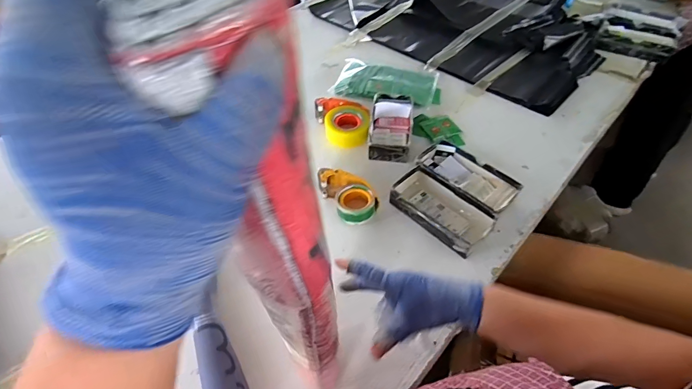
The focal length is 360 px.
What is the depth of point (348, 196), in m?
0.79
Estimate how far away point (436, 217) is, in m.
0.77
